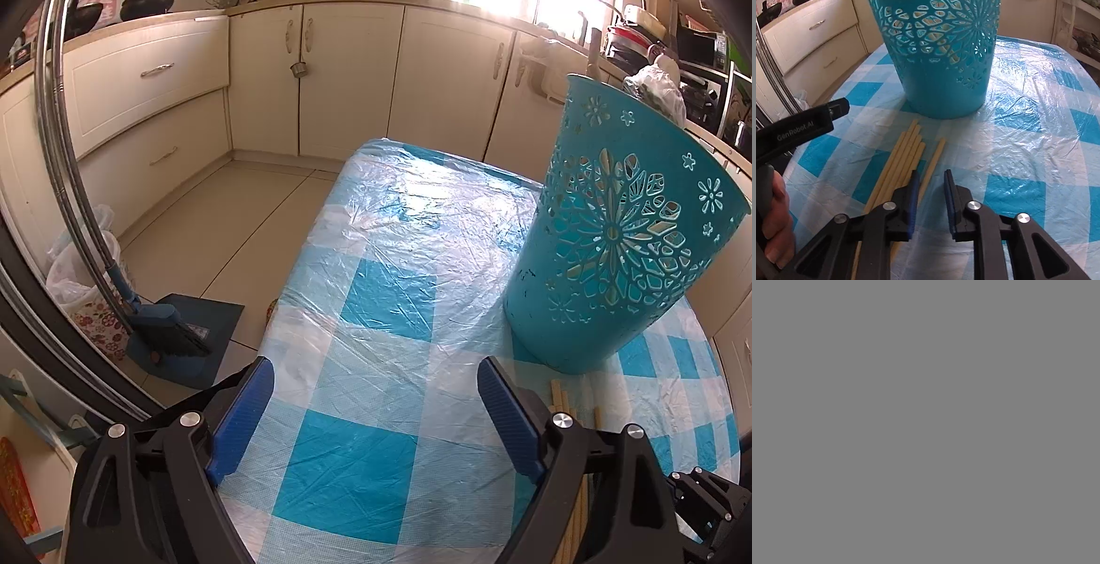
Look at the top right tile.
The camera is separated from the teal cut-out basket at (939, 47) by 10.1 cm.
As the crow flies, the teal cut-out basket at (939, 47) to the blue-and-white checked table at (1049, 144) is 13.8 cm.
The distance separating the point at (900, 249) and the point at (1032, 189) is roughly 11.5 cm.
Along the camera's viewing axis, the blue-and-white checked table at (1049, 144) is 12.9 cm out.
